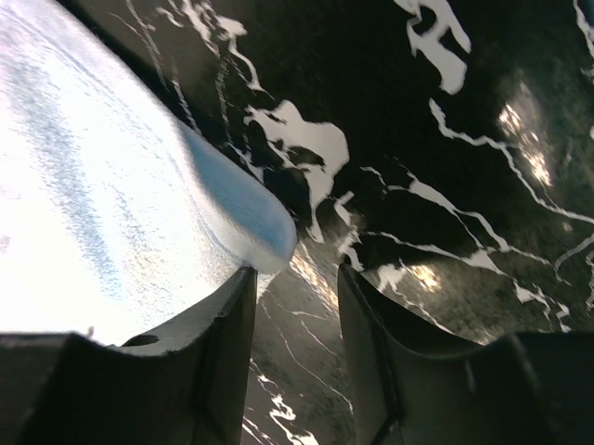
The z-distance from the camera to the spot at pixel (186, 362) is 6.0 centimeters.
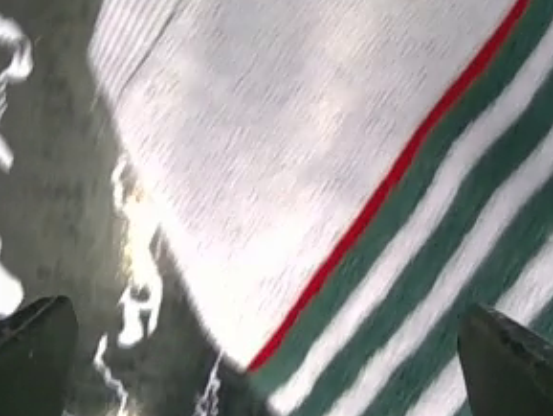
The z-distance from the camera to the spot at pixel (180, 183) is 21.5 centimeters.
